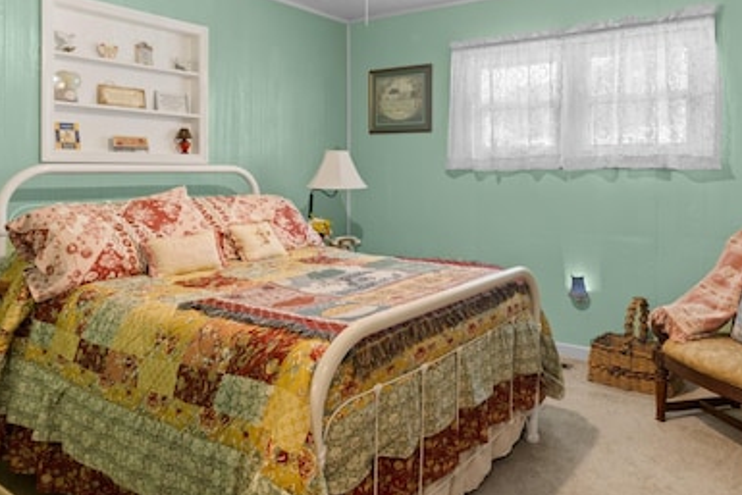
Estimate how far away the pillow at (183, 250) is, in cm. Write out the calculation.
Opposite edges: (145, 259), (220, 248)
Actual span ≈ 38.7 cm
Apparent span = √((220 − 145)² + (259 − 248)²) = 76 px
Focal length ≈ 570 px
Depth = focal length × actual span / apparent span = 570 × 38.7 / 76 = 290.2 cm
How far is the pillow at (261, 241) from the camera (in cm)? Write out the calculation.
Opposite edges: (229, 226), (286, 253)
Actual span ≈ 37.8 cm
Apparent span = √((286 − 229)² + (253 − 226)²) = 63 px
Depth = focal length × actual span / apparent span = 570 × 37.8 / 63 = 342.0 cm
